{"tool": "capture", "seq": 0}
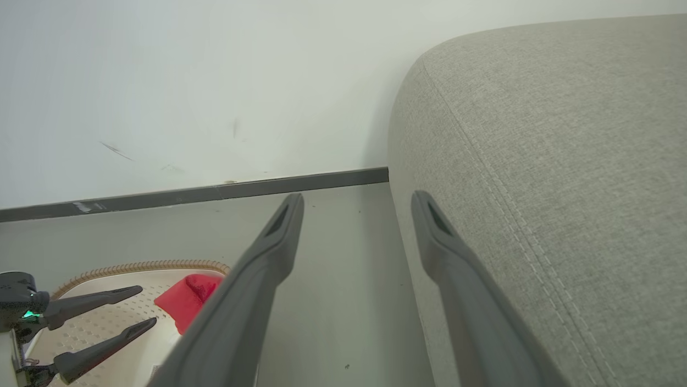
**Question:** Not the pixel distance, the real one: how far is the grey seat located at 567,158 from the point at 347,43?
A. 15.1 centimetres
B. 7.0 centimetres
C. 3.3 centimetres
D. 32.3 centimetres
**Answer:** D

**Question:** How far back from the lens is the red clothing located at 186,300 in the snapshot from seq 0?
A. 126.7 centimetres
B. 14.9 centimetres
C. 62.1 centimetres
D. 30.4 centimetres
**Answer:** D

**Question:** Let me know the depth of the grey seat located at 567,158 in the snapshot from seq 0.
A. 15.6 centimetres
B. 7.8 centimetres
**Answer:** A

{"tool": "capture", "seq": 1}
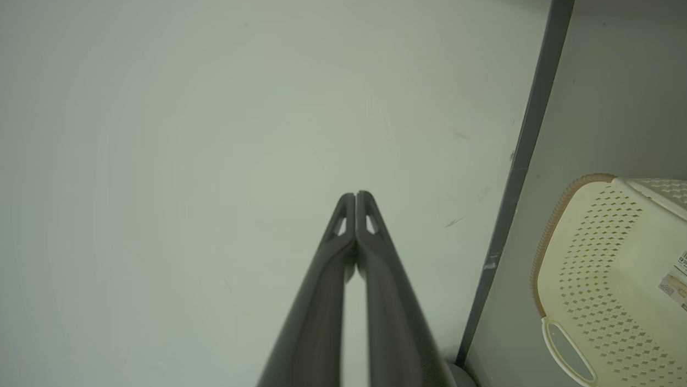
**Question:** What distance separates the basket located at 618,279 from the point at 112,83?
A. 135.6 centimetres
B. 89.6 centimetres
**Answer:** B

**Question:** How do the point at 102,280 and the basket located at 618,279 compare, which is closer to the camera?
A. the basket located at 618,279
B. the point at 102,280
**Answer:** A

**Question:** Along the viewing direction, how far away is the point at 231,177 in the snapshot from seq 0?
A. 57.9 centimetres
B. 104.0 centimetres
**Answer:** A

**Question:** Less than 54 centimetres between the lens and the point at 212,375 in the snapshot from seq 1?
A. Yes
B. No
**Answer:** B

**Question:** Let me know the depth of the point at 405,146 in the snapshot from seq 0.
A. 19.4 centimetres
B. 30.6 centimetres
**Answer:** B

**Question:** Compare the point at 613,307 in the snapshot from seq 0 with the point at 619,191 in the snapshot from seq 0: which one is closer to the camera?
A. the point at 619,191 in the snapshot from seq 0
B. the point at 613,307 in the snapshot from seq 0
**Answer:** B

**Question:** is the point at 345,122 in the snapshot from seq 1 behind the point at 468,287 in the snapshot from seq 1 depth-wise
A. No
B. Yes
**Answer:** A

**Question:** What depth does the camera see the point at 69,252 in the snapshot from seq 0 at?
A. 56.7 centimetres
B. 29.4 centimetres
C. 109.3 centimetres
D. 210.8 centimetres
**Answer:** A

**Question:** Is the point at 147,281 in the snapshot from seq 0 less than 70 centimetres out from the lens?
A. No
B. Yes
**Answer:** B

